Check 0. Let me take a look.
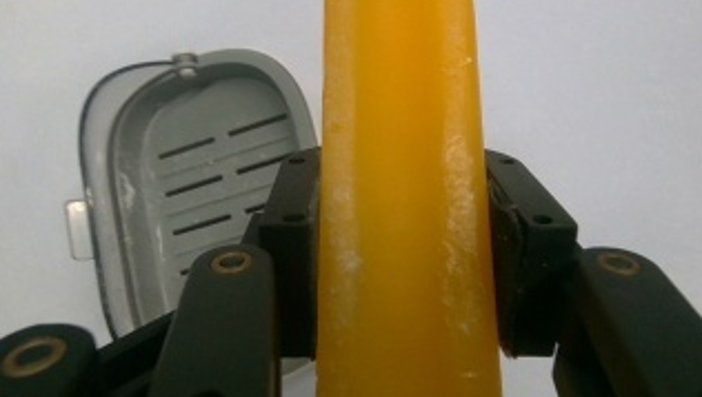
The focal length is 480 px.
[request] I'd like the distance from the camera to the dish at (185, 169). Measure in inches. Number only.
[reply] 7.8
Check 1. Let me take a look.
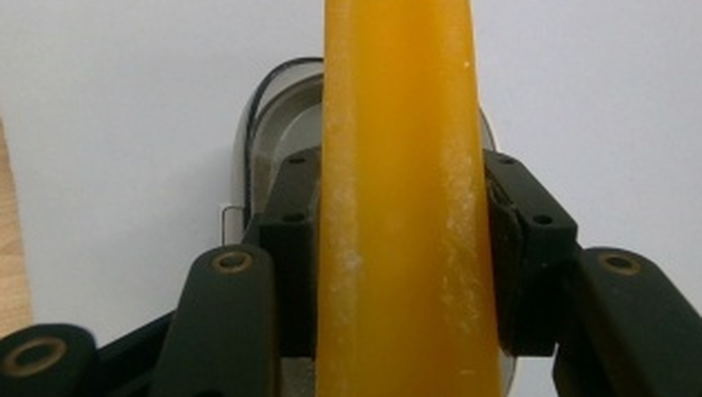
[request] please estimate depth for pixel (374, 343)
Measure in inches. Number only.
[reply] 3.2
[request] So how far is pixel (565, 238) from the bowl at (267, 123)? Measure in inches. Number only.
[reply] 4.5
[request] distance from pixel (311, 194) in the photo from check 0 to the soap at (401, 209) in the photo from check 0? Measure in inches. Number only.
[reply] 0.7
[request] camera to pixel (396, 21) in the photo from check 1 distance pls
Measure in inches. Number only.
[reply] 3.9
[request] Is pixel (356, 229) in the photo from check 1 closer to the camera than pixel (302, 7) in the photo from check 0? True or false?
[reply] true
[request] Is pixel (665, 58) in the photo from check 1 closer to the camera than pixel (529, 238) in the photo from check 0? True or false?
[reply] false
